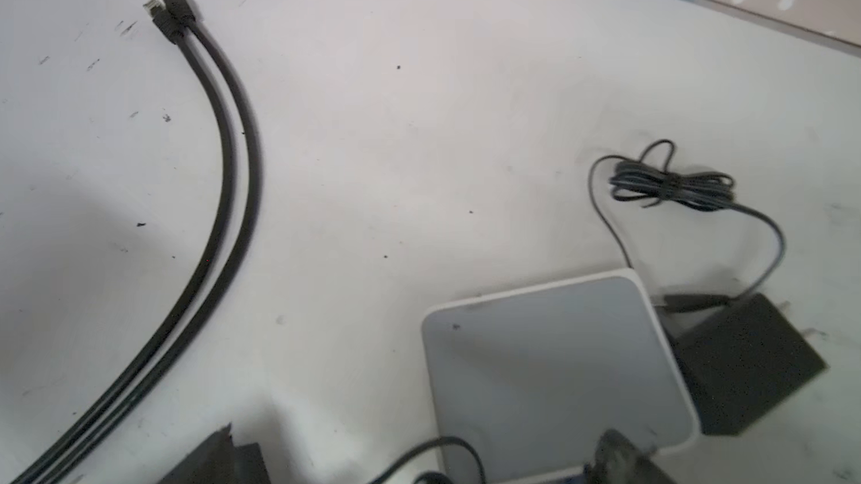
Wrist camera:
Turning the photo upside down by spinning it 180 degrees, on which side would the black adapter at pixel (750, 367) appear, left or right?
left
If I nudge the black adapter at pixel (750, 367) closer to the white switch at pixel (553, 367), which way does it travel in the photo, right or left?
left
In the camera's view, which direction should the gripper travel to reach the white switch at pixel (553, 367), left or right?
right
